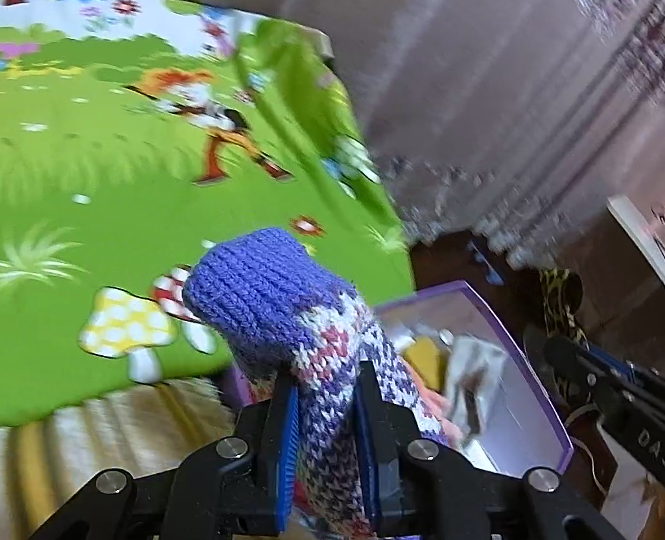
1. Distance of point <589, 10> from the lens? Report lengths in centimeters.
about 73.2 centimeters
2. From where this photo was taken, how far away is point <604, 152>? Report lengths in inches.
about 51.0 inches
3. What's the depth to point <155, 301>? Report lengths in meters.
about 0.264 meters
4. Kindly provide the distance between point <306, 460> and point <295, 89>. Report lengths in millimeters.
about 488 millimeters
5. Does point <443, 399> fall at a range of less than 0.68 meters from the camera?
yes
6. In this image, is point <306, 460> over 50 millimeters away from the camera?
yes
